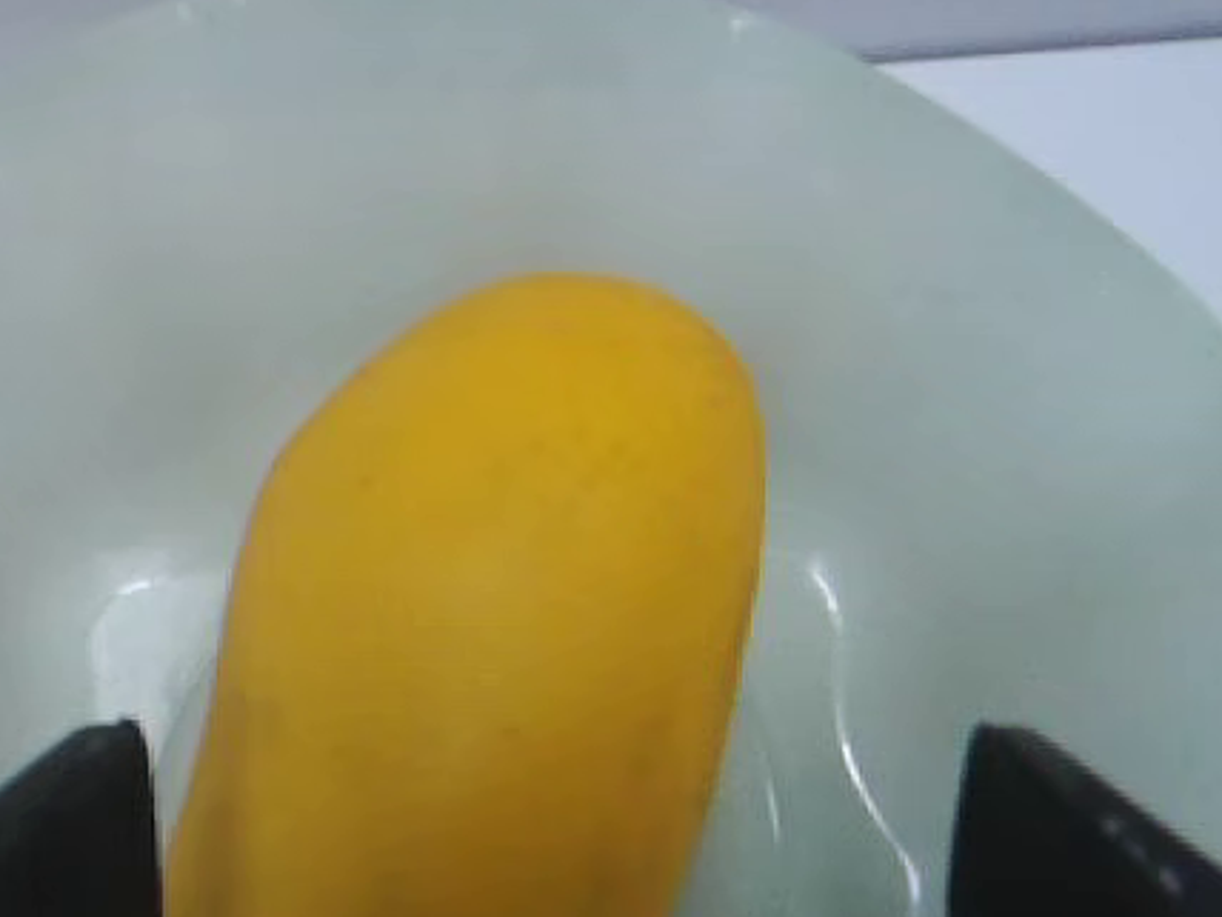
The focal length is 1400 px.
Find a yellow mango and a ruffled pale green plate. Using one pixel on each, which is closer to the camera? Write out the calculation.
Yellow mango: at (495, 675), depth ≈ 15.6 cm
Ruffled pale green plate: at (1034, 387), depth ≈ 17.9 cm
Depths: 15.6 < 17.9
Closer to the camera: yellow mango
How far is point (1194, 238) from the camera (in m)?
0.243
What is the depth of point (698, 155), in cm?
18.7
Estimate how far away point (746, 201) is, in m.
0.187
